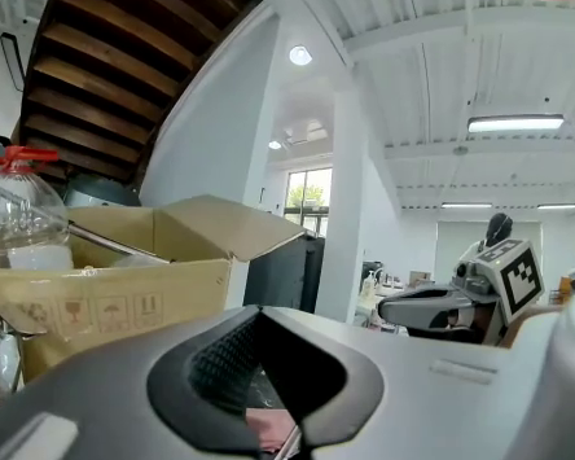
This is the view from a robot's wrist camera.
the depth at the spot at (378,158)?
about 2.68 m
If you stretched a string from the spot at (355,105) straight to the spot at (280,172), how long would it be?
about 4.47 m
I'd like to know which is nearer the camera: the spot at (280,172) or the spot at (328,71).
the spot at (328,71)
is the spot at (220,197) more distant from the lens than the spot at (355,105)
nope
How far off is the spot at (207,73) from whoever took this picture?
about 1.30 m
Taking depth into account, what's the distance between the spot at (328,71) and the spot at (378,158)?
about 1.67 m
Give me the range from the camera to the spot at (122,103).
about 1.00 m
